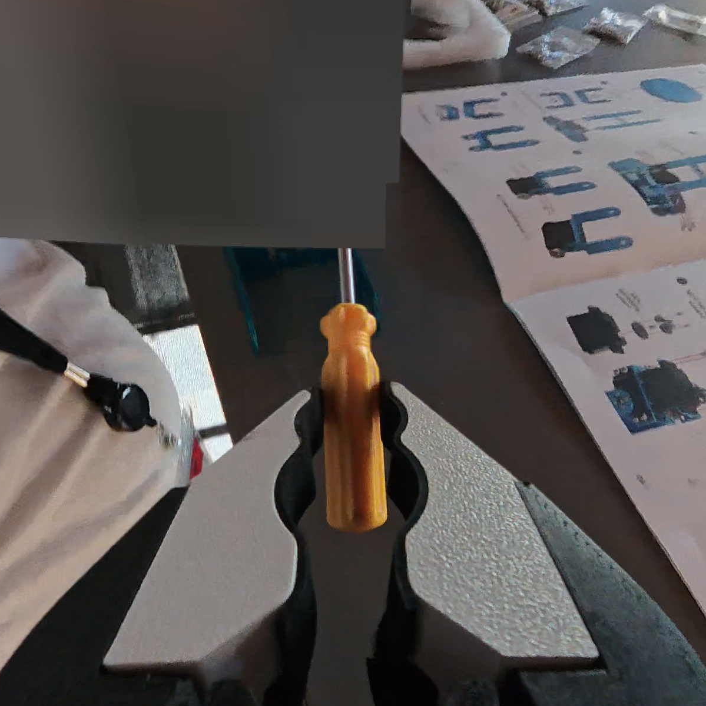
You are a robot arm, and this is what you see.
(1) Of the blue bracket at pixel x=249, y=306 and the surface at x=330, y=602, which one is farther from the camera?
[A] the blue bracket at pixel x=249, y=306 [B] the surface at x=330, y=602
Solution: A
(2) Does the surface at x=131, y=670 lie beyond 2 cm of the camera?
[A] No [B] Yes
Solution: B
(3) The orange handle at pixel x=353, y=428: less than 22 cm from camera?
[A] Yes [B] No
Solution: A
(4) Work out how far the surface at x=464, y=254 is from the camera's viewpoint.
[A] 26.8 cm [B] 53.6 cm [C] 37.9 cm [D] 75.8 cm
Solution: A
